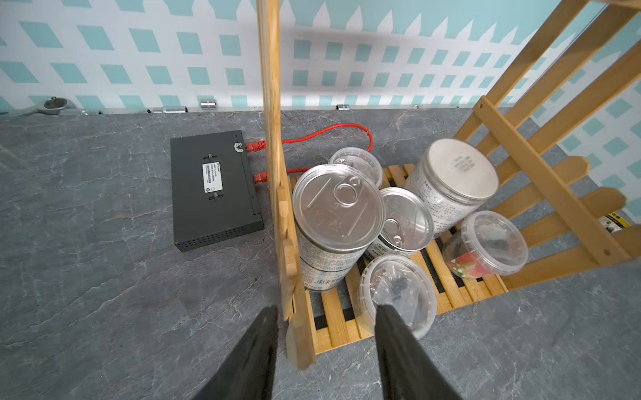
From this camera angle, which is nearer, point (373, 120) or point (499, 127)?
point (499, 127)

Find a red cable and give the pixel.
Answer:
(346, 125)

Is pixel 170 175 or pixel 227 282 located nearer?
pixel 227 282

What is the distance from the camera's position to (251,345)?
7.4cm

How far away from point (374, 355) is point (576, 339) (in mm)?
282

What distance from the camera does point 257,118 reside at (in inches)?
16.14

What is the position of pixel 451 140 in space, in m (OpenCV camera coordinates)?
(0.158, -0.062, 0.276)

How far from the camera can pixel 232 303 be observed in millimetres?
249

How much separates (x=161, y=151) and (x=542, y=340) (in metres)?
0.577

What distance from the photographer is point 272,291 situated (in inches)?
10.35

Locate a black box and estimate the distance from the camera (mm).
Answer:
(215, 186), 294 mm

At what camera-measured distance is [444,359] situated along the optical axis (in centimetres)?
25.5

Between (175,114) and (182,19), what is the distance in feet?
0.435

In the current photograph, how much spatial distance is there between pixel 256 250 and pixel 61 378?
19.1cm

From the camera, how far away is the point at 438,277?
0.296 m

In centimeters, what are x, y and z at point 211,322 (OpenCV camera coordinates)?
(-11.9, 12.8, 23.7)

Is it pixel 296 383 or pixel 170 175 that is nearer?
pixel 296 383

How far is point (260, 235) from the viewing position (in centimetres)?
29.5

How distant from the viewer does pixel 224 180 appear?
301 millimetres
